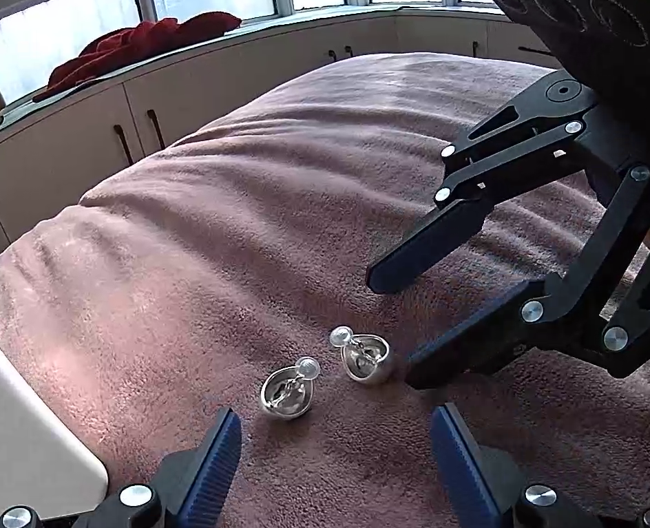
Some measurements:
Q1. Pixel (383, 123) further away than pixel (145, 382)? True or false?
A1. True.

Q2. Pixel (430, 526) further away than pixel (475, 199)? True or false?
A2. False.

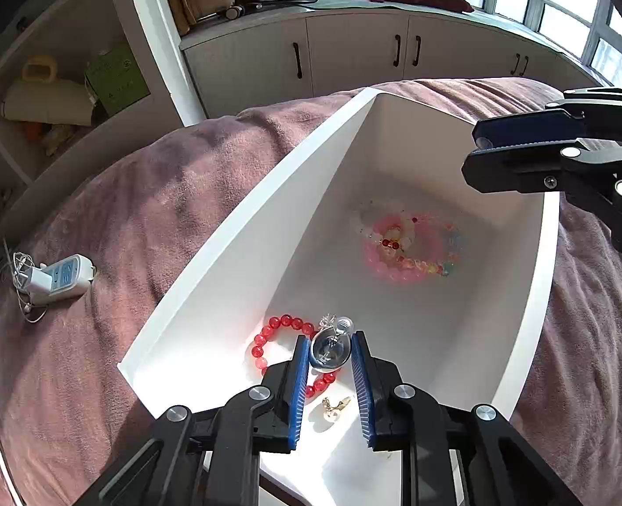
Q3. Pixel (378, 496) further away than pixel (505, 135)? True or false?
A3. True.

Q4. Pixel (309, 392) further away than pixel (434, 90)? True or false?
A4. False.

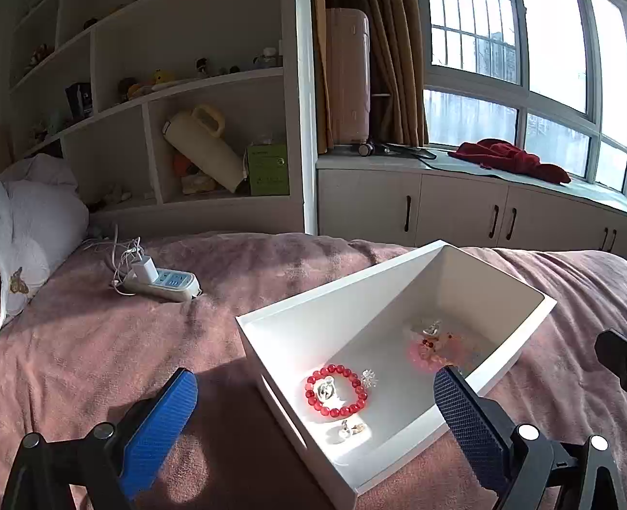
Q5. Pixel (251, 121) further away than pixel (243, 328)? True or false?
A5. True.

Q6. Pixel (88, 357) further away than pixel (362, 196)? True or false?
A6. False.

